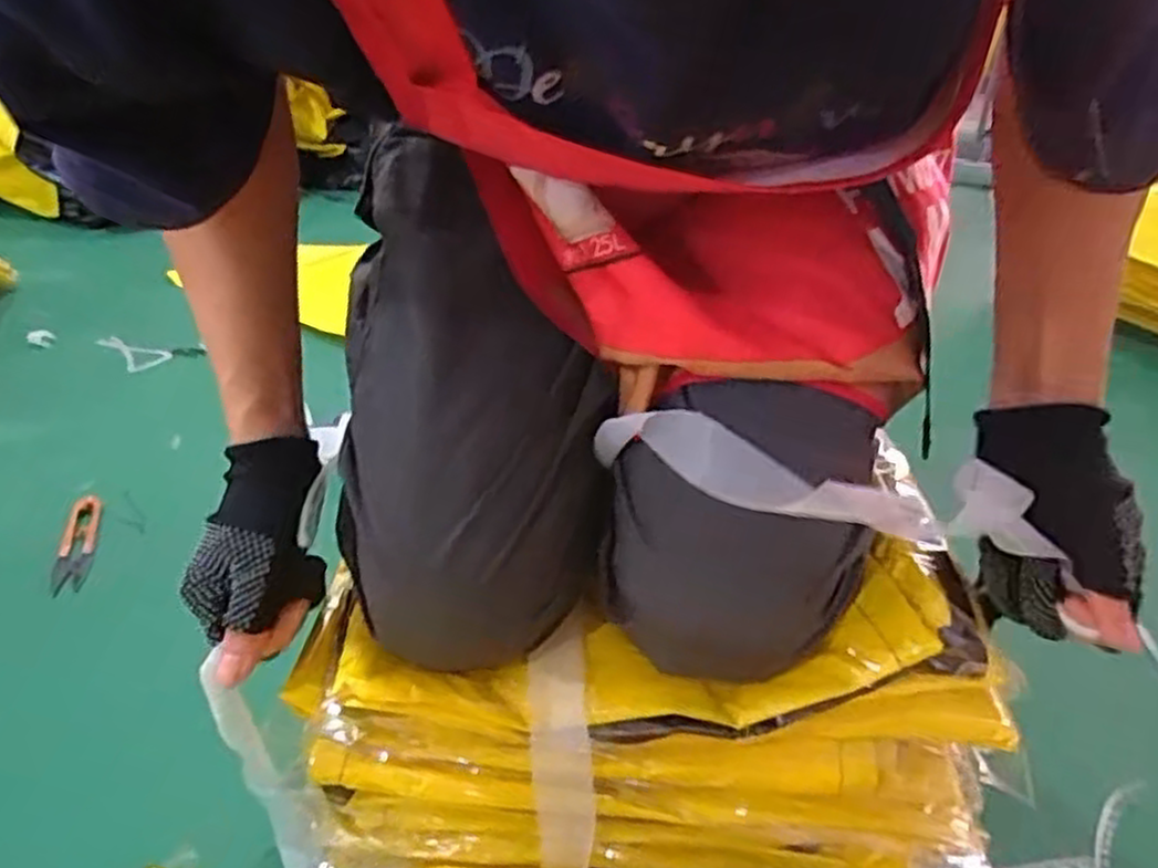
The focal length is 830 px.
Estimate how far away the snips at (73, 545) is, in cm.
71.0
